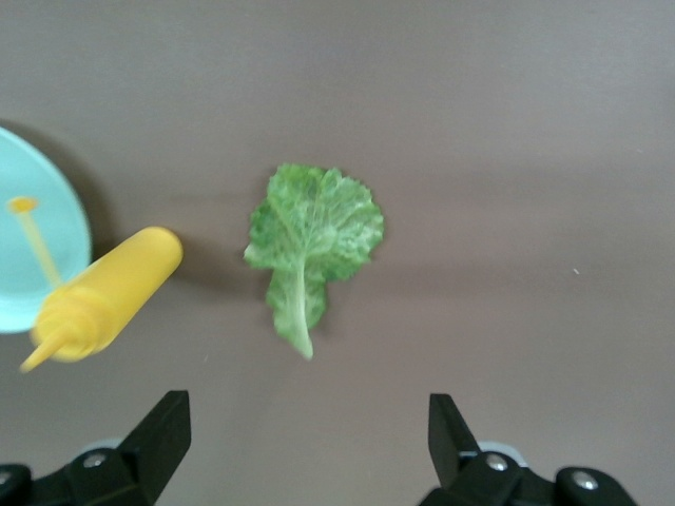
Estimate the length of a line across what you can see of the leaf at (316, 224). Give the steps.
Real size ≈ 13.5 cm
Endpoints: (269, 303), (345, 177)
Size in pixels = sqrt((345 - 269)^2 + (303 - 177)^2) = 147 px
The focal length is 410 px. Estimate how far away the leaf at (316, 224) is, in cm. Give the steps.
Distance = focal length * real size / size in pixels = 410 * 13.5 / 147 = 37.7 cm
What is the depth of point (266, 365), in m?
0.430
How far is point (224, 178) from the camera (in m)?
0.363
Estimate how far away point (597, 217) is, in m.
0.372
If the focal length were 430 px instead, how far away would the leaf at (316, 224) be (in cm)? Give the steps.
Distance = focal length * real size / size in pixels = 430 * 13.5 / 147 = 39.5 cm
